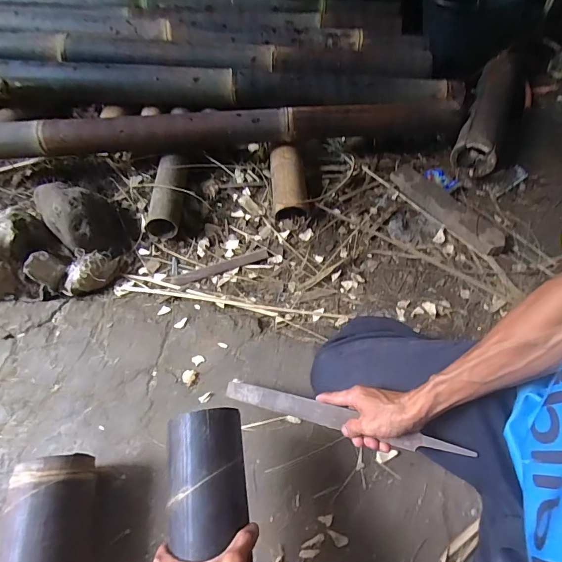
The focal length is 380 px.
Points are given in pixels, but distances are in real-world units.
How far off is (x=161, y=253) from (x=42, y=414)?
0.34 metres

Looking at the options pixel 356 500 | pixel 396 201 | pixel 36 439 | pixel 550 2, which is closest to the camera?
pixel 356 500

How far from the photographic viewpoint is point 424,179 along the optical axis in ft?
2.87

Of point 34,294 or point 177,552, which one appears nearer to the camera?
point 177,552

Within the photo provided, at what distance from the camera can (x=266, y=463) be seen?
0.59 metres

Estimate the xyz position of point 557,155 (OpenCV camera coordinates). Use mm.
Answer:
(694, -314, 903)

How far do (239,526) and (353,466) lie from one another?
214 mm

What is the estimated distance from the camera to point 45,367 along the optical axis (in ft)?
2.26

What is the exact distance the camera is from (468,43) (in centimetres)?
110.5

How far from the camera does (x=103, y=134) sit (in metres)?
0.79

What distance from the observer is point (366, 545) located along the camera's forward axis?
0.54 m

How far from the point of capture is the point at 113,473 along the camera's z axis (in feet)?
1.97

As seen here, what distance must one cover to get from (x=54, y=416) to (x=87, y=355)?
0.336ft

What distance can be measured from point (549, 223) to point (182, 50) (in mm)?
931

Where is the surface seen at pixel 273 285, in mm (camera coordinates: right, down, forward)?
(-12, 8, 774)

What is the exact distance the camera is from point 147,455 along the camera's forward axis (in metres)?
0.61

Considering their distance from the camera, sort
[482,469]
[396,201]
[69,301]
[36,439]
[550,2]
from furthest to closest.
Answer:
[550,2]
[396,201]
[69,301]
[36,439]
[482,469]

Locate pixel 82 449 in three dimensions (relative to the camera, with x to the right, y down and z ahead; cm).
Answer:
(-30.3, 25.9, 62.4)

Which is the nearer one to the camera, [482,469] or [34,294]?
[482,469]

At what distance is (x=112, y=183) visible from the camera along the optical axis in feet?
2.86

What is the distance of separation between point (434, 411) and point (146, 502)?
438mm

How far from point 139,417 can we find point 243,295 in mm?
272

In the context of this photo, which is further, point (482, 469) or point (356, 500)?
point (356, 500)
